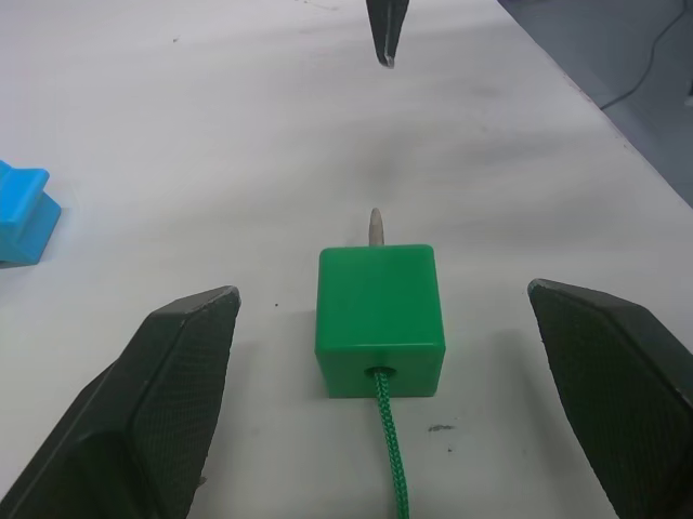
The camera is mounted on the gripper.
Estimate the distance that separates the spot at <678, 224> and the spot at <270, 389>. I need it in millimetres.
Measured in 3D, the distance from the spot at <678, 224> to the spot at <270, 389> is 140 millimeters.
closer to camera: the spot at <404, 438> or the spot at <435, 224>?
Looking at the spot at <404, 438> and the spot at <435, 224>, what sits nearer the lens is the spot at <404, 438>.
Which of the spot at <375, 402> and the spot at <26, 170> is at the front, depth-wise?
From the camera's viewpoint, the closer of the spot at <375, 402> and the spot at <26, 170> is the spot at <375, 402>.
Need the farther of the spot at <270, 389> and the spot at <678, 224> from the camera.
Of the two, the spot at <270, 389> and the spot at <678, 224>, the farther is the spot at <678, 224>.
